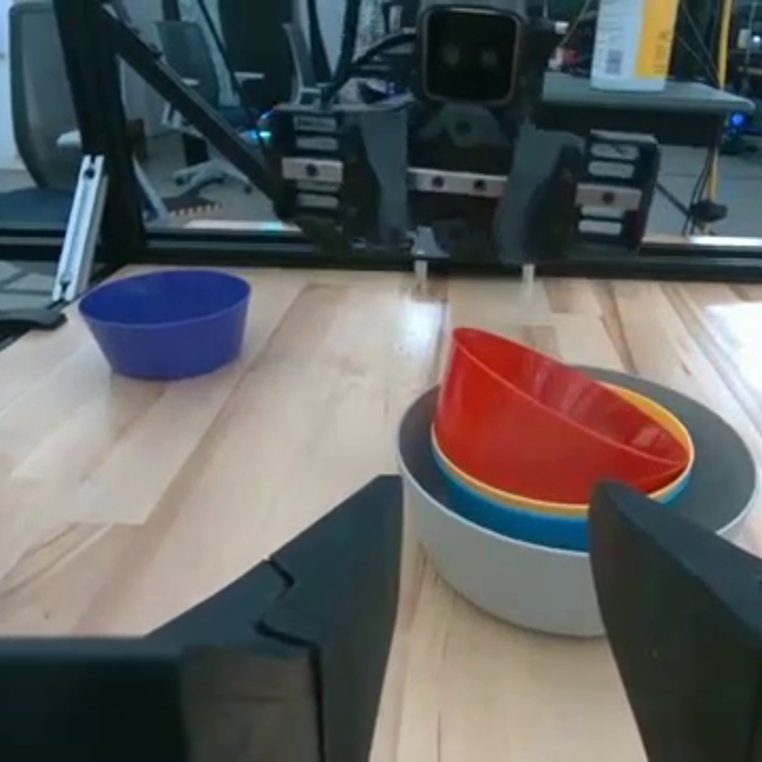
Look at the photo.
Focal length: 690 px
To narrow the gripper's gap from the red bowl near 542,432, is a move to the left or to the right needed? Right
In the wrist camera's frame, what's the left/right, up/down and forward/back translation from the red bowl near 542,432 to the light blue bowl near 547,530? 0.1 inches to the right, then 1.4 inches down, then 0.2 inches forward
